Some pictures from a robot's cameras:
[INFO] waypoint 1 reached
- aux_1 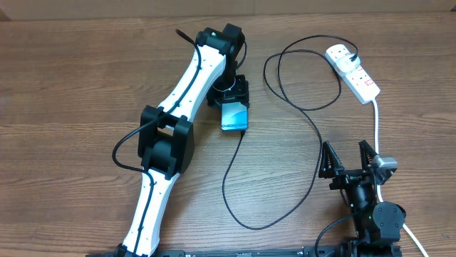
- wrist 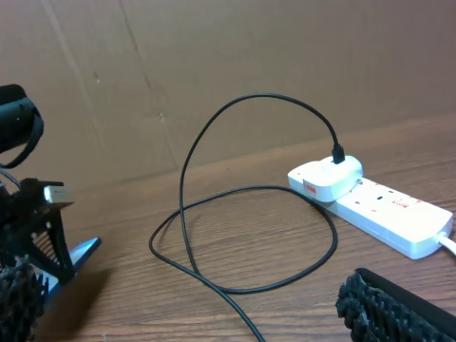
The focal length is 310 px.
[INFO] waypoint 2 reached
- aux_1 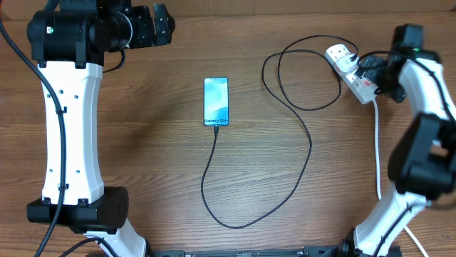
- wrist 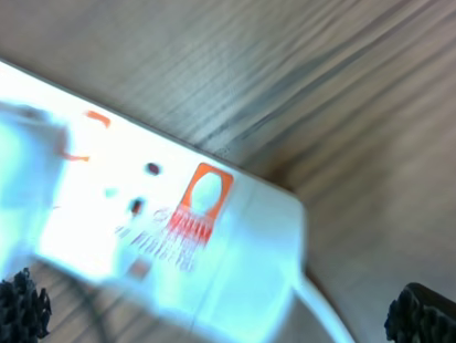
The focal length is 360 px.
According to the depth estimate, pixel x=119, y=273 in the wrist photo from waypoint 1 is 16 inches from the camera.
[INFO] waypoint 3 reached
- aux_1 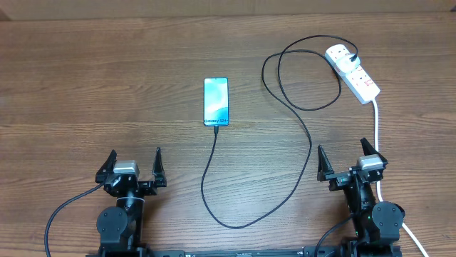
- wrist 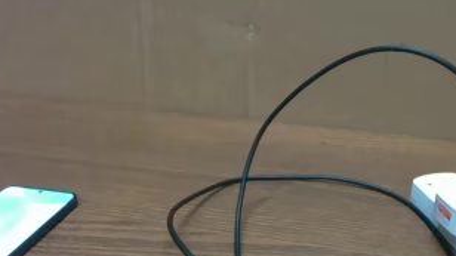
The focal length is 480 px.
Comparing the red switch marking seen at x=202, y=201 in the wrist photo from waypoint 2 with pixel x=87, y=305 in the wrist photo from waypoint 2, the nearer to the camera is the red switch marking seen at x=202, y=201 in the wrist photo from waypoint 2.
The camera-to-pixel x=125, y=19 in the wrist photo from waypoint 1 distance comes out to 21 inches.
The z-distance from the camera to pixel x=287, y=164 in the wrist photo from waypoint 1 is 22 inches.
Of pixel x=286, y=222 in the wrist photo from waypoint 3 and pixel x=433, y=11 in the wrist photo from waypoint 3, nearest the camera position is pixel x=286, y=222 in the wrist photo from waypoint 3.
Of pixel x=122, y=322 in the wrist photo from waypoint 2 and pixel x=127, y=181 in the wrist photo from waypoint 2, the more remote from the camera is pixel x=122, y=322 in the wrist photo from waypoint 2.
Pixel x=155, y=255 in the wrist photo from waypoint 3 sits 16 inches from the camera.
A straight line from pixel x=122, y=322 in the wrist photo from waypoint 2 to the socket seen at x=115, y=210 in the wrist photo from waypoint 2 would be 3 inches long.
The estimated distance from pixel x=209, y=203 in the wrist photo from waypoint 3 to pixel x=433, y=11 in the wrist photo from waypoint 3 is 13 inches.
